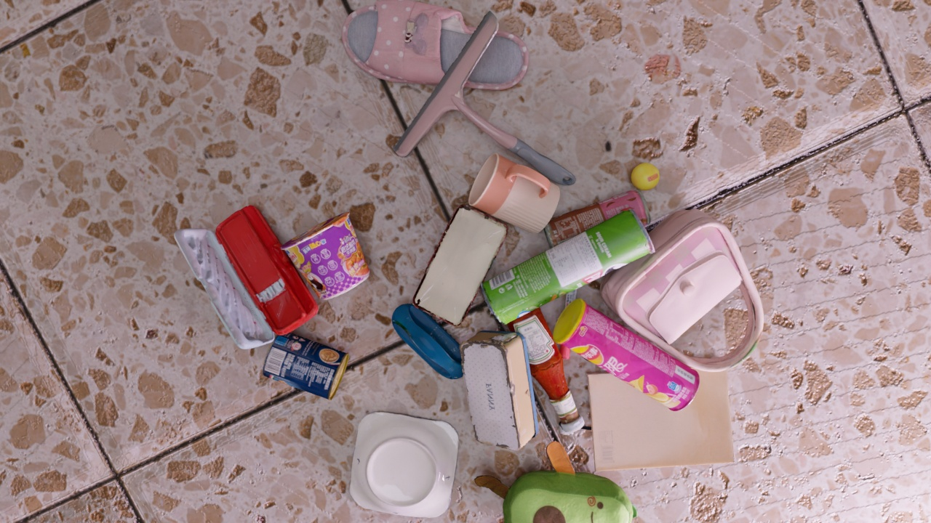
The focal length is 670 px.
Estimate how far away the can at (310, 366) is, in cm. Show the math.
Edges: (268, 351), (341, 378)
True size across the line of sight ≈ 11.7 cm
Size in the image = sqrt((341 - 268)^2 + (378 - 351)^2) = 78 px
Depth = focal length * true size / size in the image = 670 * 11.7 / 78 = 100.5 cm
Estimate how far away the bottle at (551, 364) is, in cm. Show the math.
Edges: (523, 314), (579, 430)
True size across the line of sight ≈ 19.3 cm
Size in the image = sqrt((579 - 523)^2 + (430 - 314)^2) = 129 px
Depth = focal length * true size / size in the image = 670 * 19.3 / 129 = 100.2 cm
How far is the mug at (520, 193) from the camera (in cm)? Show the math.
Edges: (475, 177), (555, 211)
True size across the line of sight ≈ 12.2 cm
Size in the image = sqrt((555 - 475)^2 + (211 - 177)^2) = 87 px
Depth = focal length * true size / size in the image = 670 * 12.2 / 87 = 94.0 cm
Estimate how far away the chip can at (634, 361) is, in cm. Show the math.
Edges: (559, 315), (693, 399)
True size across the line of sight ≈ 22.5 cm
Size in the image = sqrt((693 - 559)^2 + (399 - 315)^2) = 158 px
Depth = focal length * true size / size in the image = 670 * 22.5 / 158 = 95.4 cm
